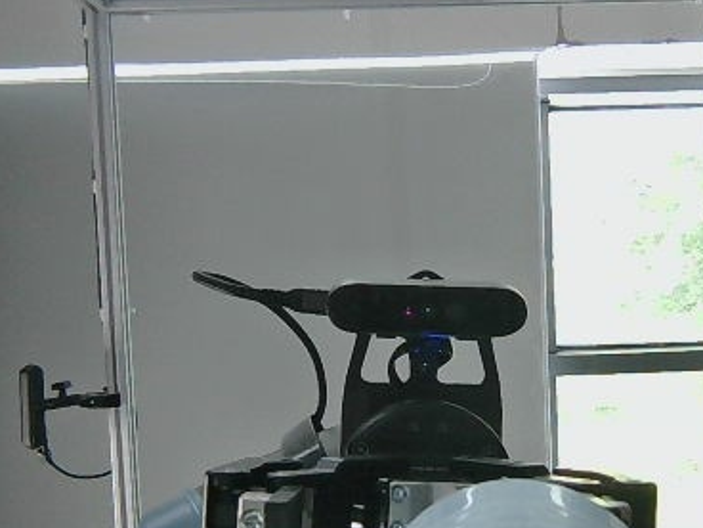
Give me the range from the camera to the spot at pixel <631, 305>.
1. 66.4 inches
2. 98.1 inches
2
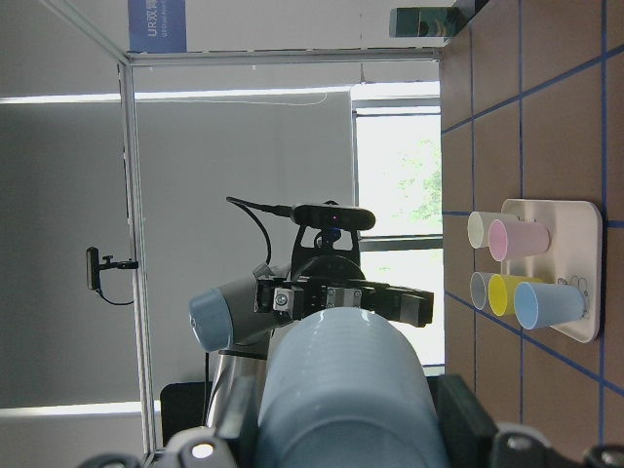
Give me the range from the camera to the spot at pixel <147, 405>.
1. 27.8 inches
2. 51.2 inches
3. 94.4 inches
2
